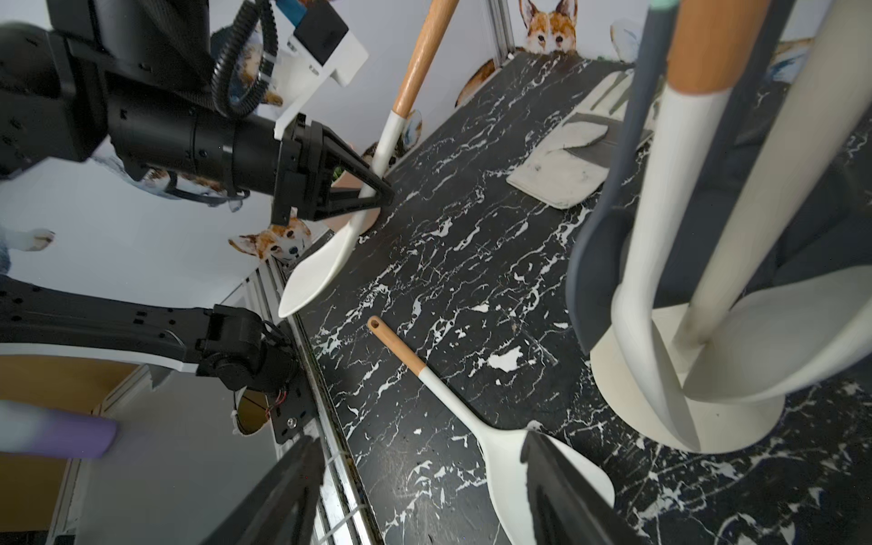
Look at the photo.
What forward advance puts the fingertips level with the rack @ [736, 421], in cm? 11.5 centimeters
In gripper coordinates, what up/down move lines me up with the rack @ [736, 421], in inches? down 4.9 inches
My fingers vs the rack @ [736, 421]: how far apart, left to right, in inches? right 10.1 inches
